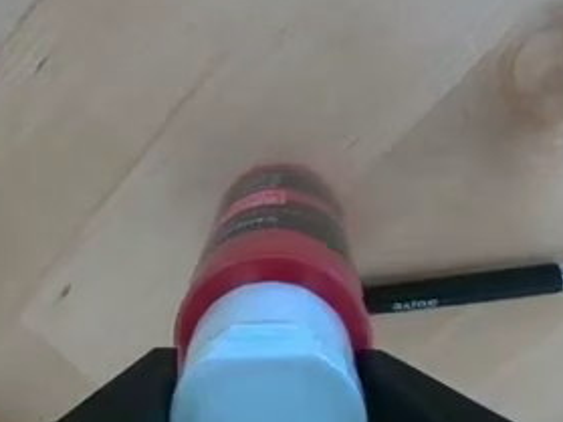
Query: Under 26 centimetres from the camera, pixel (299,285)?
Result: yes
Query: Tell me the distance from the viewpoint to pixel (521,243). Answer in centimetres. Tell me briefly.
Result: Pixel (521,243) is at a depth of 18.2 centimetres.
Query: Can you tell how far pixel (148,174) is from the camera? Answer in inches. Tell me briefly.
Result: The z-distance from the camera to pixel (148,174) is 7.0 inches.
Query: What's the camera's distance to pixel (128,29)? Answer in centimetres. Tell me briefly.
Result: The estimated depth of pixel (128,29) from the camera is 16.9 centimetres.
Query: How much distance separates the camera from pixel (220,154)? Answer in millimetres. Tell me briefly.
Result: From where the picture was taken, pixel (220,154) is about 177 millimetres away.
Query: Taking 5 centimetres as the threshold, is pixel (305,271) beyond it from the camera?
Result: yes
